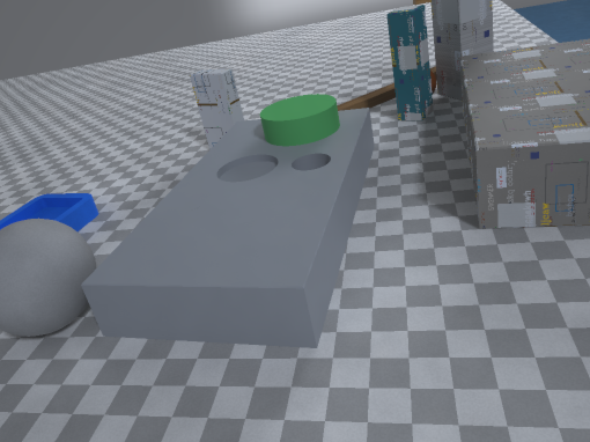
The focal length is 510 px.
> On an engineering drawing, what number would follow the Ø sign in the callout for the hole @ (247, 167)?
~3.9 cm
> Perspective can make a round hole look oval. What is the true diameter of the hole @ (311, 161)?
~2.4 cm
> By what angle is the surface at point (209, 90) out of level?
~90°
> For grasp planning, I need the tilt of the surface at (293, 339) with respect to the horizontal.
~90°
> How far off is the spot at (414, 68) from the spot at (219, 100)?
~15.5 cm
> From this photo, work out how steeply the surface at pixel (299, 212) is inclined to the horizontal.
~0°
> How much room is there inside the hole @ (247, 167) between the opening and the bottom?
~0.5 cm
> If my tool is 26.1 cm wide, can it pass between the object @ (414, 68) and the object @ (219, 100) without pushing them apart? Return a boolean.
false
